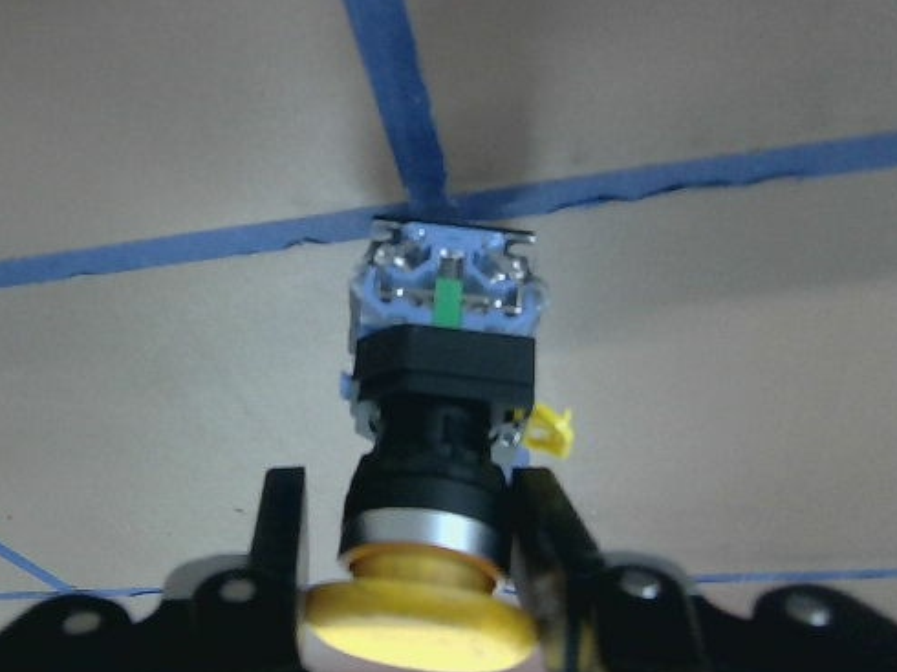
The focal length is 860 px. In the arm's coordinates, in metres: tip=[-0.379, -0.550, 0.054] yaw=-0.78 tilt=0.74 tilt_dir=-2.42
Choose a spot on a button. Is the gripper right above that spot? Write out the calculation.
Button: pixel (445, 357)
Going straight down, the gripper lands at: (411, 507)
Offset right in the picture ≈ 0.005 m
Offset up in the picture ≈ 0.025 m
Picture right, in the arm's axes = (cos(yaw), sin(yaw)) = (cos(-0.78), sin(-0.78)) = (0.711, -0.703)
Picture up, in the arm's axes = (-sin(yaw), cos(yaw)) = (0.703, 0.711)
Move = offset right × picture right + offset up × picture up = 0.005 × (0.711, -0.703) + 0.025 × (0.703, 0.711) = (0.021, 0.014) m
Goal = tip + move = (-0.379, -0.550) + (0.021, 0.014) = (-0.358, -0.536) m
Length of the move = √(0.021² + 0.014²) = 0.025 m
Lined up (within 0.02 m)? 0.025 ≥ 0.02, so no
